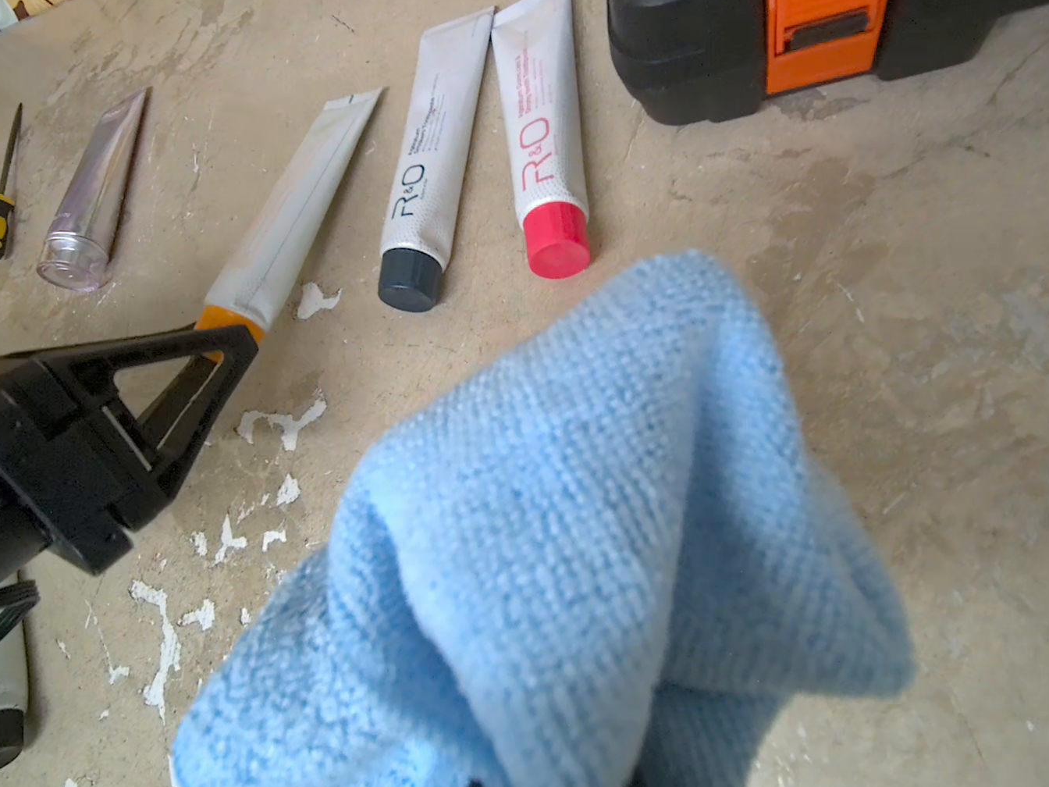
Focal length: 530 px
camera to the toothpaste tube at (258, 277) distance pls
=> 26.1 cm
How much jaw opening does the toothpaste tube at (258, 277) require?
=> 3.2 cm
